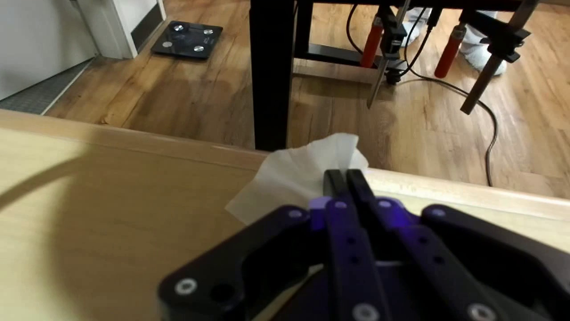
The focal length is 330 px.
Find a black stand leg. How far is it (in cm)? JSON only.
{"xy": [272, 26], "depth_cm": 57.0}
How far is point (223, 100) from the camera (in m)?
1.363
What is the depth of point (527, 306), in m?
0.093
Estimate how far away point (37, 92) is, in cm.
133.2
